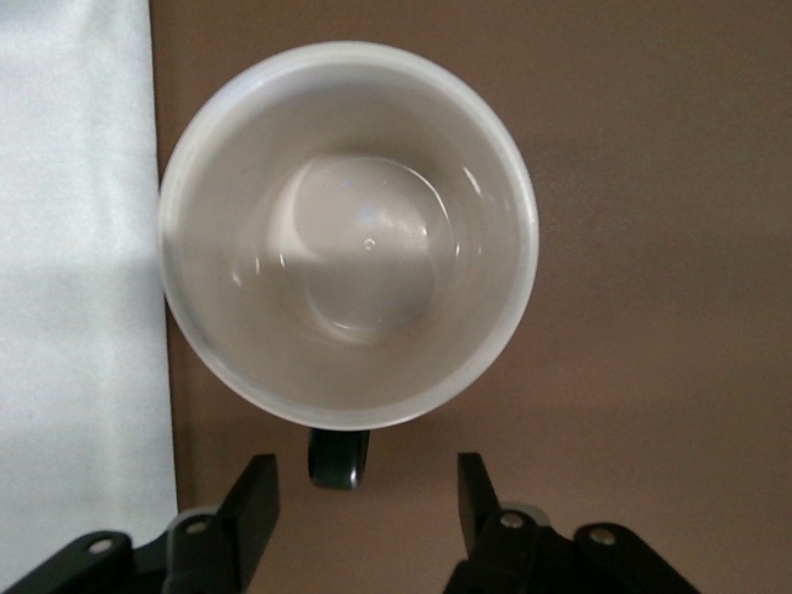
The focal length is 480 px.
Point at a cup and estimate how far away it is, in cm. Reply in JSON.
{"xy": [350, 225], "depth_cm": 19.9}
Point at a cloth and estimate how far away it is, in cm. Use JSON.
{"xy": [87, 442], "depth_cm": 21.3}
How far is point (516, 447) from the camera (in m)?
0.212
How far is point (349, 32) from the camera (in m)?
0.197
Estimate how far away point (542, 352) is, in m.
0.209
